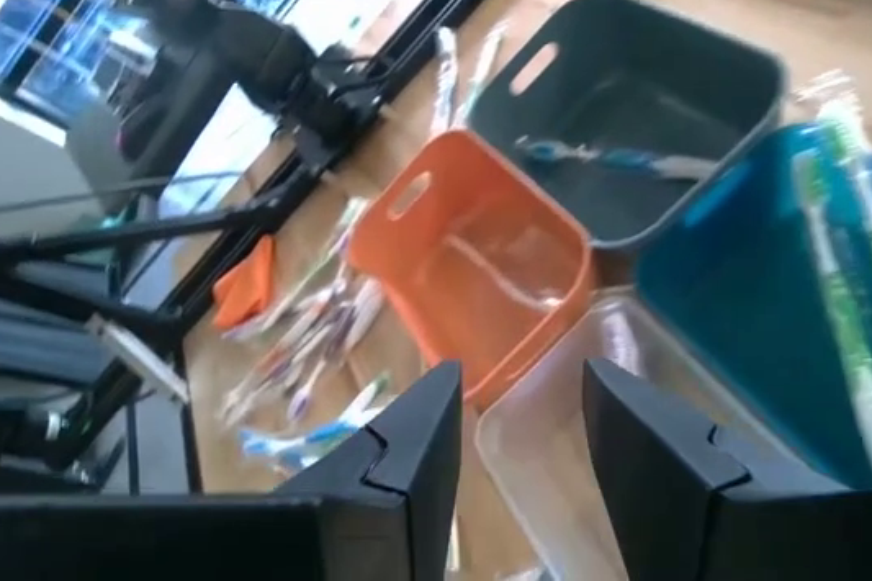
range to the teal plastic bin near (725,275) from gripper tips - 0.269 meters
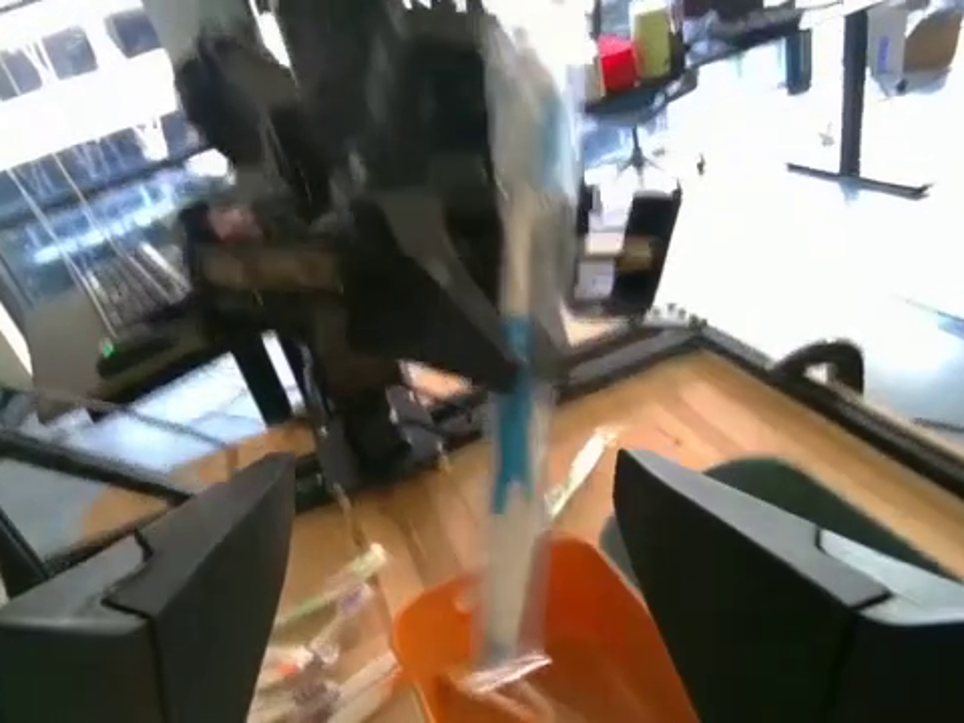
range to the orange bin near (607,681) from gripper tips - 0.375 meters
